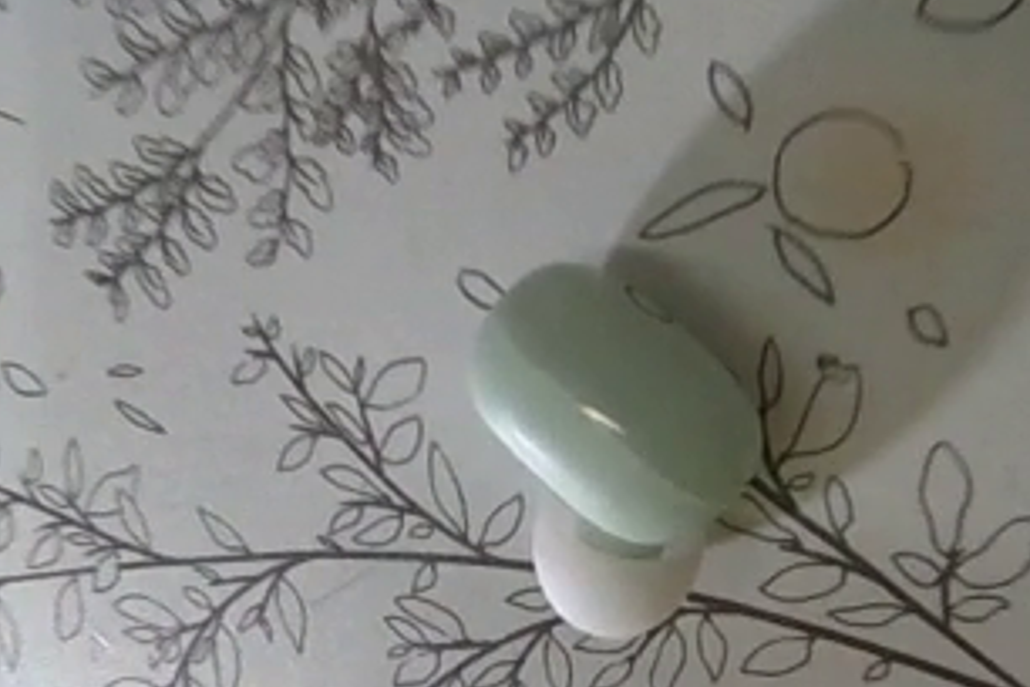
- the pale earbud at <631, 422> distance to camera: 9 centimetres
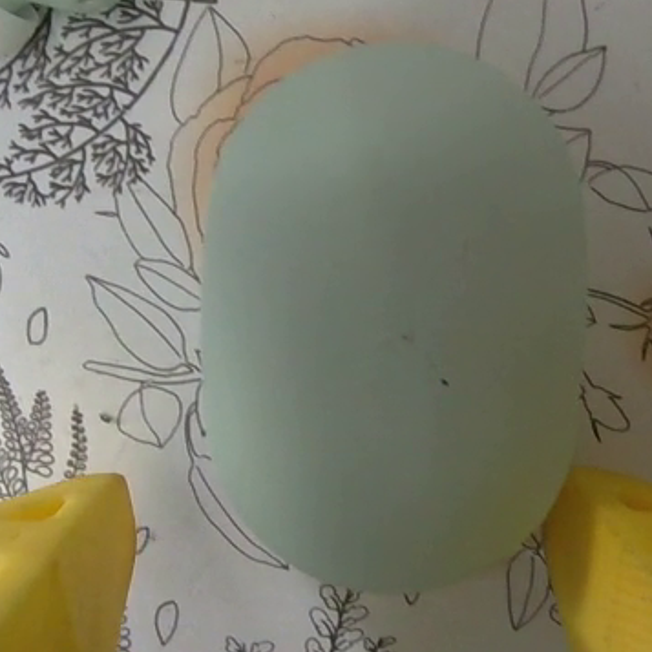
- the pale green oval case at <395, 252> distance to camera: 7 centimetres
